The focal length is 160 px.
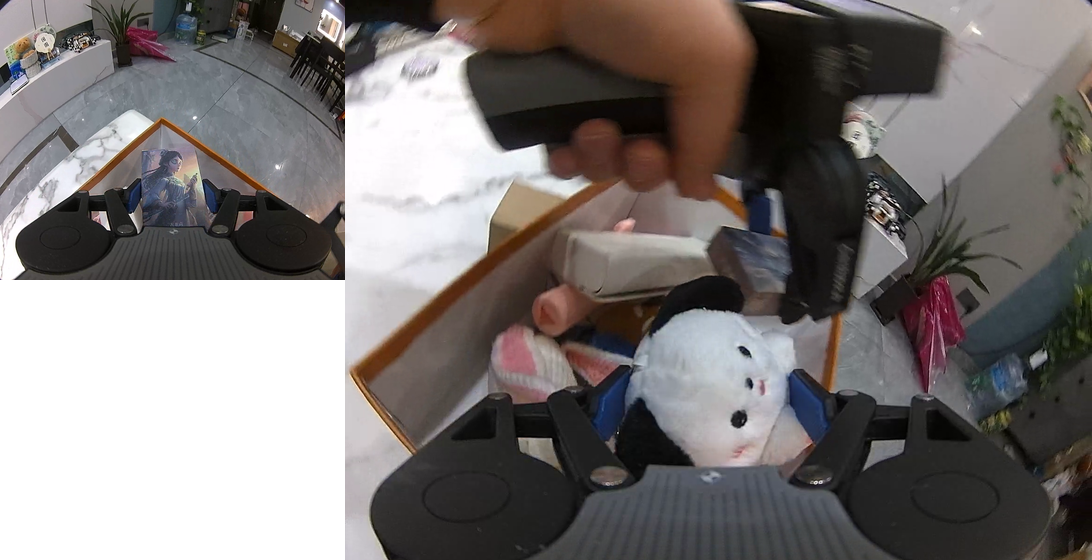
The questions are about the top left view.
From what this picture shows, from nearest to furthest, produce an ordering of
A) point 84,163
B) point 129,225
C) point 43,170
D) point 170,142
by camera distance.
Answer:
point 129,225 < point 170,142 < point 84,163 < point 43,170

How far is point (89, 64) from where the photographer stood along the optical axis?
3.122 ft

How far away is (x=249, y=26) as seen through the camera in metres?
3.013

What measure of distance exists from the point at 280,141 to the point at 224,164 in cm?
97.3

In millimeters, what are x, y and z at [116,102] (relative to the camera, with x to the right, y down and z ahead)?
(-375, -272, 984)

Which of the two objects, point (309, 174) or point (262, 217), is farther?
point (309, 174)

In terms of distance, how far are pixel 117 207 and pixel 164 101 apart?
993mm

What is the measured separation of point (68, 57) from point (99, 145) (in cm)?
95.5

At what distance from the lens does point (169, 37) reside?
1792 millimetres

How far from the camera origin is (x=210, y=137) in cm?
86.9

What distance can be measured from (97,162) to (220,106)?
92.5 cm

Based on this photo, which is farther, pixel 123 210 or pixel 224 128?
pixel 224 128

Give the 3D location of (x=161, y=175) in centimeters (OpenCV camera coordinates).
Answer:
(-1.1, 2.7, 14.0)

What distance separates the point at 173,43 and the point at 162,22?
32.3 centimetres

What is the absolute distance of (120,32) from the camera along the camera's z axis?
1036mm

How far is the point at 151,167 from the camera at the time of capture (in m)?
0.145

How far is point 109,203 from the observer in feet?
0.260

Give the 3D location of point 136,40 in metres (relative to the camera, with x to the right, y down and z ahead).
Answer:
(-0.323, -0.903, 1.170)

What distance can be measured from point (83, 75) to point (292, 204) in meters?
1.580

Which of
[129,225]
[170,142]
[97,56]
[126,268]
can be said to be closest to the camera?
[126,268]

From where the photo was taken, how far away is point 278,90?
130.5cm

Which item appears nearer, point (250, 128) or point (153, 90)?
point (250, 128)

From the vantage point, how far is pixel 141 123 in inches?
13.88
